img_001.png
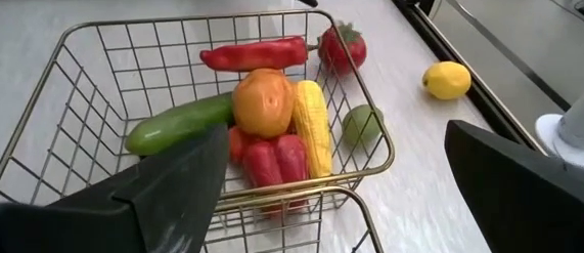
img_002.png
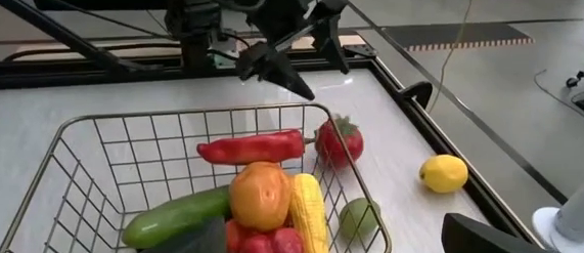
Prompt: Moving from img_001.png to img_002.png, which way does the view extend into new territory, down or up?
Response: up

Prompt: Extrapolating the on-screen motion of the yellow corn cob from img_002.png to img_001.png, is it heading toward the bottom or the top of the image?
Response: the top

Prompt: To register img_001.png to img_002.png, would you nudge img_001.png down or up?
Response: down

